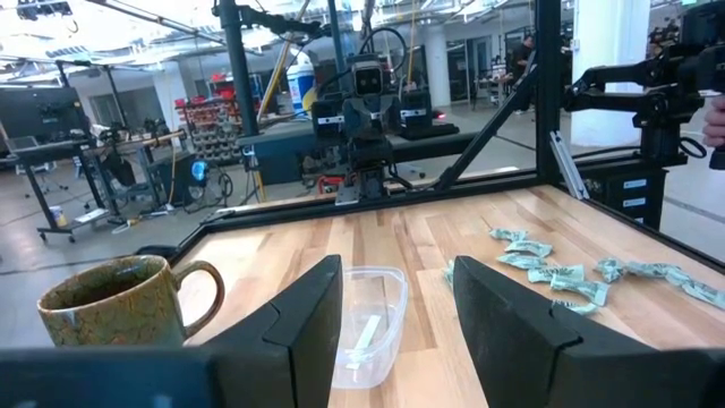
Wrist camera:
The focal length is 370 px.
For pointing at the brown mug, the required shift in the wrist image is down.
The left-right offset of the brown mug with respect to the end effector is 208 mm to the left.
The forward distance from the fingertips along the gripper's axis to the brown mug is 142 mm.
